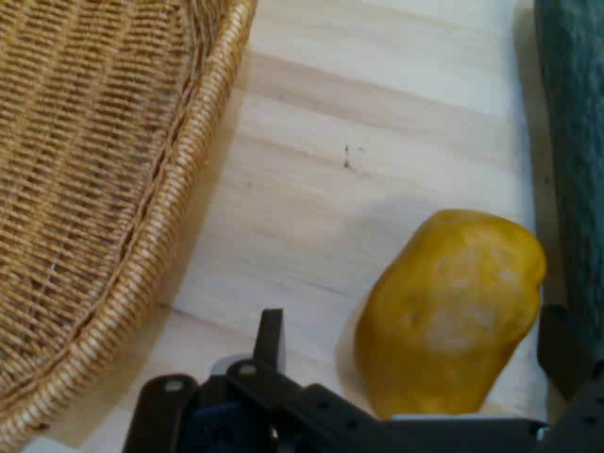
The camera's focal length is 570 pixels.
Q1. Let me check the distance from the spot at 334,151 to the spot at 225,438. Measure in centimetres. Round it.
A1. 19 centimeters

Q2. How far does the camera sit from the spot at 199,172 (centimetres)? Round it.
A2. 23 centimeters

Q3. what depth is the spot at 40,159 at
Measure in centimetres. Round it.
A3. 29 centimeters

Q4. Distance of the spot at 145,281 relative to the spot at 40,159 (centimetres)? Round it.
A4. 12 centimeters

